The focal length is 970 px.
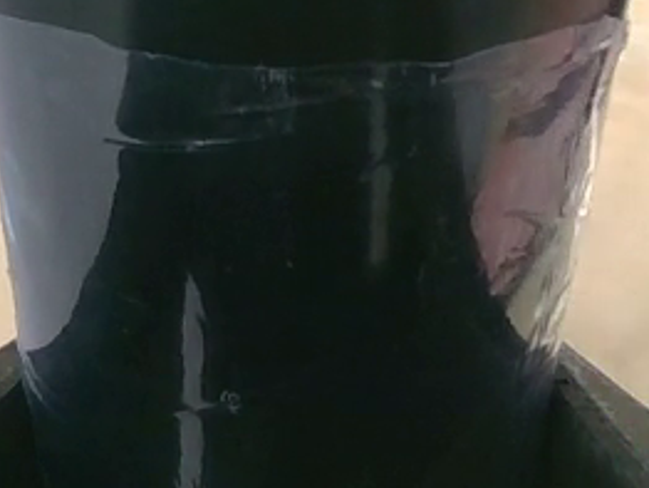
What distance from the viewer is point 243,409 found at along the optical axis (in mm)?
98

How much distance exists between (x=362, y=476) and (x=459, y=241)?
0.088 feet

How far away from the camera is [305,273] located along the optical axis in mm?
93

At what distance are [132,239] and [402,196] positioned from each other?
0.03 m

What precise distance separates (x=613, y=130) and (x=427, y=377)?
0.24m

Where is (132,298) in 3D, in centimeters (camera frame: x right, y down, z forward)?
(-1.9, 0.5, 9.8)

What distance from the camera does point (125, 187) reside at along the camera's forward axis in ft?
0.30

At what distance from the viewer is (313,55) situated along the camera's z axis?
0.277 ft

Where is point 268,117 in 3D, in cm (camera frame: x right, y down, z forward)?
(-0.5, -1.1, 8.7)

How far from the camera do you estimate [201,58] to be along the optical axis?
0.09 m

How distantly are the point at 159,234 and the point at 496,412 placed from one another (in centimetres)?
4.3

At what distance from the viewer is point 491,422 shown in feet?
0.36

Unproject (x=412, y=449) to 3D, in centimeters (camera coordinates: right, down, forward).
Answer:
(0.9, 2.2, 10.3)

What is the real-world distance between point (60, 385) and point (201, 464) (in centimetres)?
2.1

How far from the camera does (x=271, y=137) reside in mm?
87

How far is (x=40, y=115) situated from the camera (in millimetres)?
95

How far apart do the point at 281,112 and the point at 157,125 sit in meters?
0.01

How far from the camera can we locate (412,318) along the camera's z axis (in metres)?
0.10
